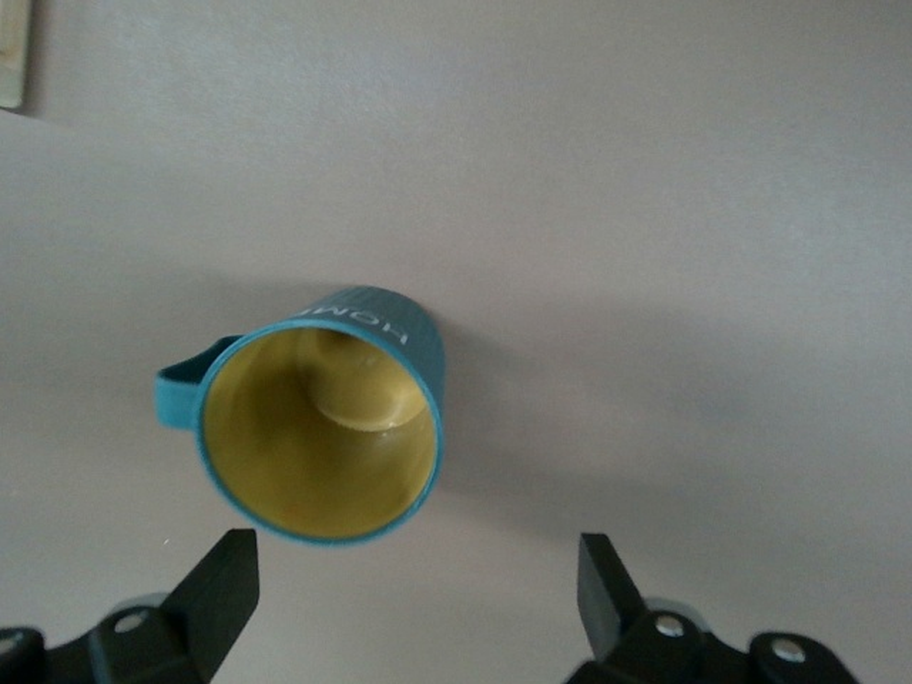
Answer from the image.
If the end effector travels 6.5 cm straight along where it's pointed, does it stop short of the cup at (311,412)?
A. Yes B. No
A.
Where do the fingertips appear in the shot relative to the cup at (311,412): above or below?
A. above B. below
B.
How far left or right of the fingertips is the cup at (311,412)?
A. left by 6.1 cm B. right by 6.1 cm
A.
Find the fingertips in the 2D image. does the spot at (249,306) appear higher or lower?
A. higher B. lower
A.
